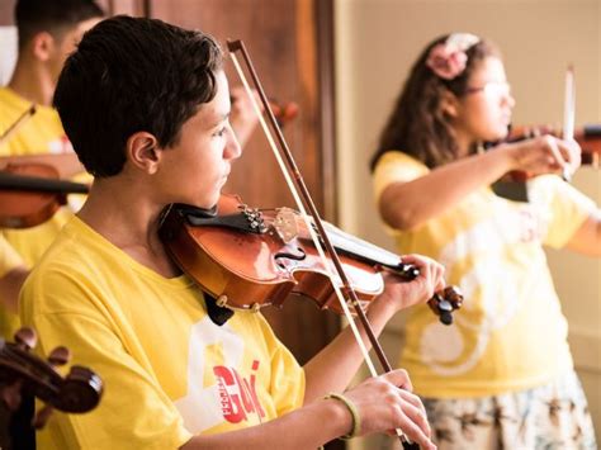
Operator: So how far away from us is the violin bow at pixel (568, 113) in this picture?
Robot: ~8.3 feet.
Operator: i need the depth for the girl's glasses at pixel (492, 89)
Robot: ~8.5 feet.
Operator: Depth-wise, which is further back, the pink flower hair accessory at pixel (450, 55) or the beaded bracelet at pixel (351, 411)?
Robot: The pink flower hair accessory.
